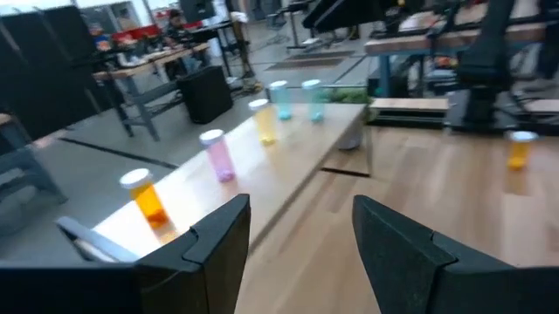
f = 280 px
Looking through the camera, pixel x=291, y=68 is about 4.94 m away.
Pixel x=496, y=126 appears at a camera distance of 0.56 m.
For pixel x=253, y=71 versus pixel x=145, y=144, closer to the camera is pixel x=145, y=144.
Between pixel x=27, y=66 and pixel x=402, y=253, the one more in the foreground is pixel x=402, y=253.
Pixel x=299, y=166 is at a depth of 0.35 m.
